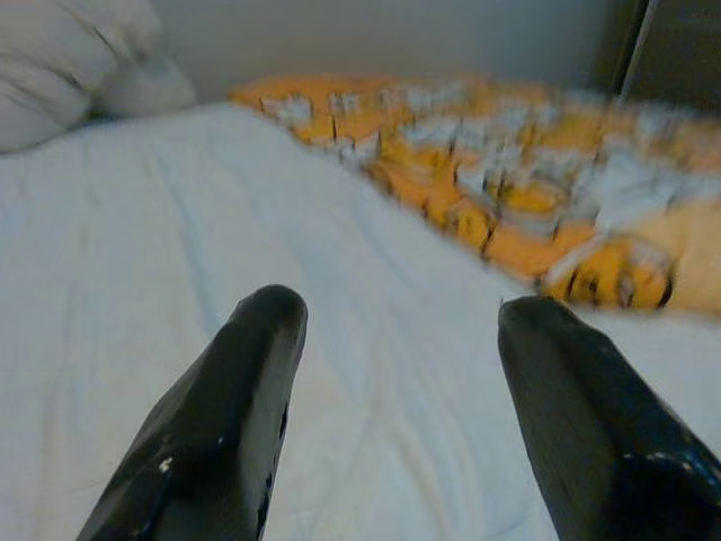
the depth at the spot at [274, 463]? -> around 8.3 cm
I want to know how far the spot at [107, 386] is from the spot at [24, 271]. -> around 20.6 cm
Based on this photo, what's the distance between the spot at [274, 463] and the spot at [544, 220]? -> around 49.0 cm
